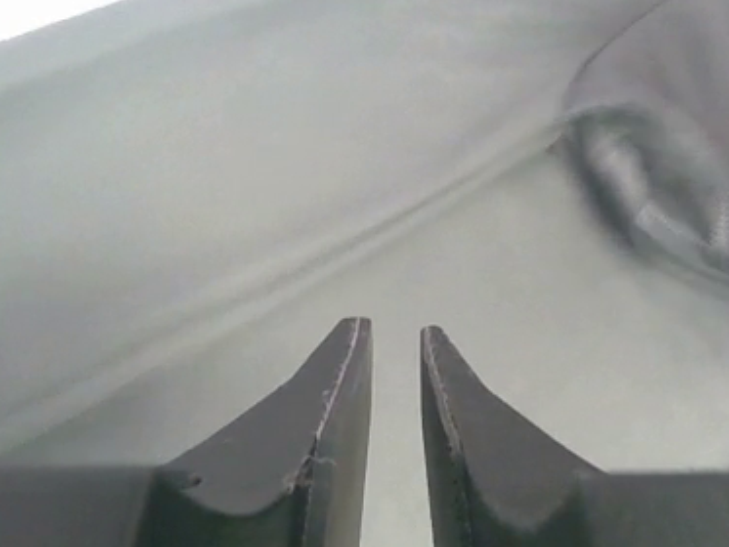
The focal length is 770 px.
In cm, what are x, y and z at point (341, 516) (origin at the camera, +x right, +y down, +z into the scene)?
(-0.3, 2.9, 9.3)

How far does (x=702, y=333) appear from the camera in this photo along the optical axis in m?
0.311

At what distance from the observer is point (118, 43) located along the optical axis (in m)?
0.234

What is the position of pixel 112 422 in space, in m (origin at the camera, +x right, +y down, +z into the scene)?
(-0.074, 0.044, 0.230)

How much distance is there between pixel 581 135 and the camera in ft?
0.961

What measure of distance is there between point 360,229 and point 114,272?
80mm

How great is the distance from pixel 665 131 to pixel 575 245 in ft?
0.206

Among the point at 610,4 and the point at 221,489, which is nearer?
the point at 221,489

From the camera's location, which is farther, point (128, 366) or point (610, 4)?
point (610, 4)

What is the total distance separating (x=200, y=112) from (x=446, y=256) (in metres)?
0.097

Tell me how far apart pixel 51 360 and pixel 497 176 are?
0.161 metres

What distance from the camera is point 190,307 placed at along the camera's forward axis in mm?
239

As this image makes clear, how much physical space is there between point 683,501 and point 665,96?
1.012ft

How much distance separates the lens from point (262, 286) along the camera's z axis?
247 mm

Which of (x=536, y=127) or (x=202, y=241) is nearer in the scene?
(x=202, y=241)

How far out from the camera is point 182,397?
23.8 cm

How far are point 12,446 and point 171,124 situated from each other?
0.104 meters

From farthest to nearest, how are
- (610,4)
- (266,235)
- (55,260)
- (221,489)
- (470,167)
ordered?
1. (610,4)
2. (470,167)
3. (266,235)
4. (55,260)
5. (221,489)

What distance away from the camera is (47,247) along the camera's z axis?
226 millimetres

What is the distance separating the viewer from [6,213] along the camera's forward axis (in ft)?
0.729

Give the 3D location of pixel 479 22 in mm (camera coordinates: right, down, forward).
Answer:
(43, -93, 279)

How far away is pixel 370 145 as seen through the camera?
0.860ft

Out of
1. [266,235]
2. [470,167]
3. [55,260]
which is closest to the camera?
[55,260]
